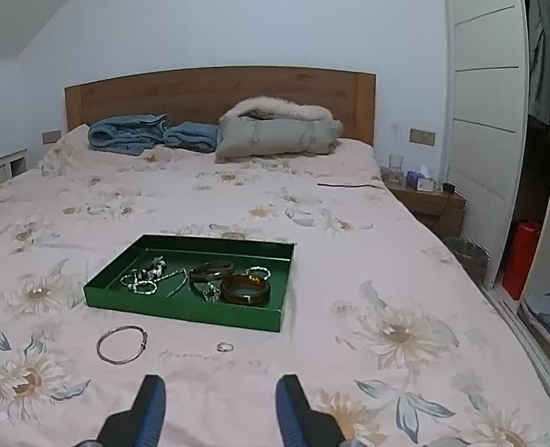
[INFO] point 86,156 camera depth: 155.6 centimeters
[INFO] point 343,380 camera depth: 35.0 centimeters
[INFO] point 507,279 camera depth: 136.4 centimeters
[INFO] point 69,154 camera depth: 156.6 centimeters
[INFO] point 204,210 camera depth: 88.8 centimeters
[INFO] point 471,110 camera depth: 158.8 centimeters
